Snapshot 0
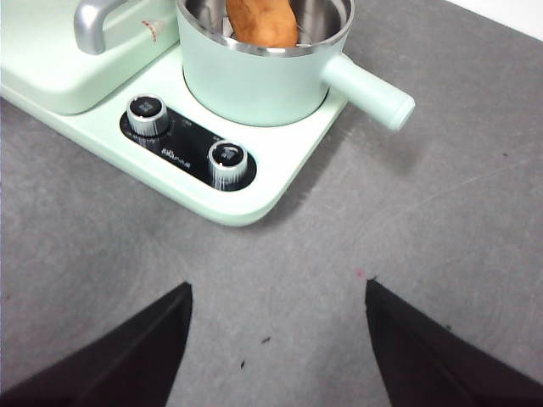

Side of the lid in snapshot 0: left.
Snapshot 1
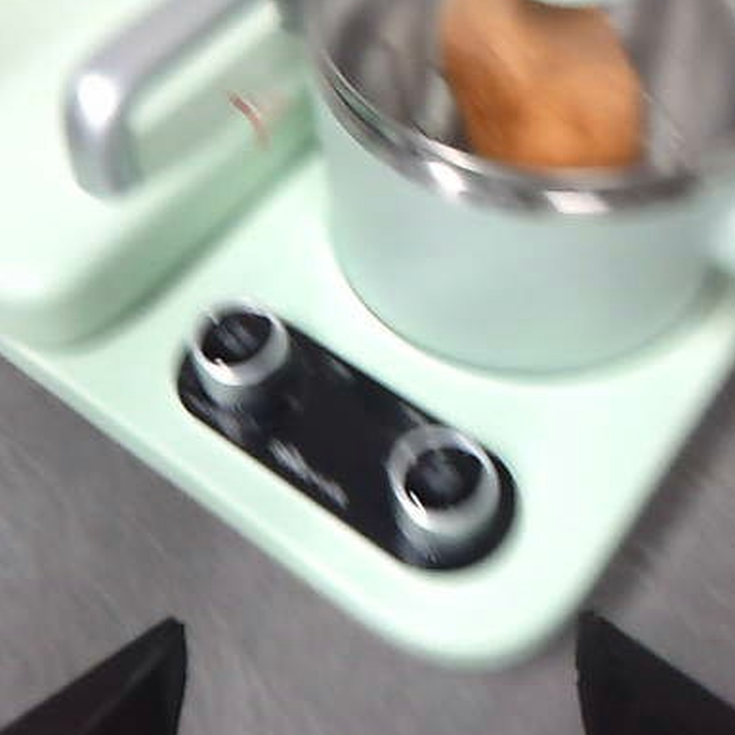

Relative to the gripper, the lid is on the right.
